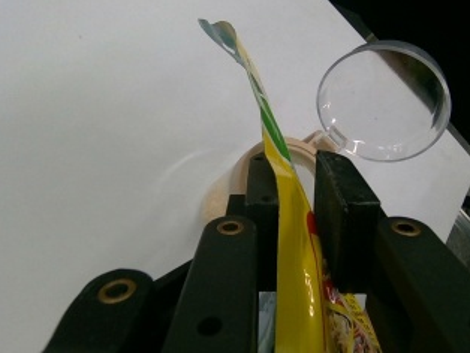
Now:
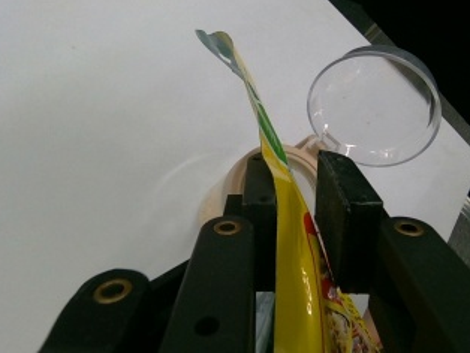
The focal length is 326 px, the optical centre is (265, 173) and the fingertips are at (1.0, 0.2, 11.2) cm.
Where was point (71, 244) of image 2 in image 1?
[71, 238]
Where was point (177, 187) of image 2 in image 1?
[180, 182]
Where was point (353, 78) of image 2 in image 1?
[362, 73]
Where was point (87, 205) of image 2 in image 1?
[88, 199]
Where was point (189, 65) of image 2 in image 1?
[193, 60]
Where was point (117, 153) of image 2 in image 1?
[119, 146]
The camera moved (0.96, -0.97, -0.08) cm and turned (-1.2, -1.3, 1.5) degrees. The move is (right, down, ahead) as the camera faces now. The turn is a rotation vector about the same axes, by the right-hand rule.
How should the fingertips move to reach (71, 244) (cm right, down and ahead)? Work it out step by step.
In image 1: (71, 238)
Lens distortion: small
Corrected for the turn = (71, 238) rotated by (1.2, 1.3, -1.5) degrees = (83, 235)
Parallax in x = 83 − 71 = 12 px
Pixels from centre = 83 − 265 = -182 px
Depth = (focal length × move right − pixels from centre × move ahead) ÷ parallax = (326 × 0.96 − (-182) × (-0.08)) ÷ 12 = (312.96 − 14.56) ÷ 12 = 298.4 ÷ 12 = 24.9 cm
Right of the camera = (x − centre x) × depth ÷ focal length = (71 − 265) × 24.9 ÷ 326 = -14.8 cm
Down from the camera = (y − centre y) × depth ÷ focal length = (244 − 173) × 24.9 ÷ 326 = 5.4 cm
From the fingertips = (right, down, depth) − fingertips = (-14.8, 5.4, 24.9) − (1.0, 0.2, 11.2) = (-15.8, 5.2, 13.7) cm
Between the fingers? no
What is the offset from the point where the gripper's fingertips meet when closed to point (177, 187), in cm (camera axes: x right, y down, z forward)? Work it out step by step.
In image 1: (180, 182)
Lens distortion: small
Corrected for the turn = (180, 182) rotated by (1.2, 1.3, -1.5) degrees = (188, 177)
Parallax in x = 188 − 177 = 11 px
Pixels from centre = 188 − 265 = -77 px
Depth = (focal length × move right − pixels from centre × move ahead) ÷ parallax = (326 × 0.96 − (-77) × (-0.08)) ÷ 11 = (312.96 − 6.16) ÷ 11 = 306.8 ÷ 11 = 27.9 cm
Right of the camera = (x − centre x) × depth ÷ focal length = (177 − 265) × 27.9 ÷ 326 = -7.5 cm
Down from the camera = (y − centre y) × depth ÷ focal length = (187 − 173) × 27.9 ÷ 326 = 1.2 cm
From the fingertips = (right, down, depth) − fingertips = (-7.5, 1.2, 27.9) − (1.0, 0.2, 11.2) = (-8.5, 1.0, 16.7) cm
Between the fingers? no
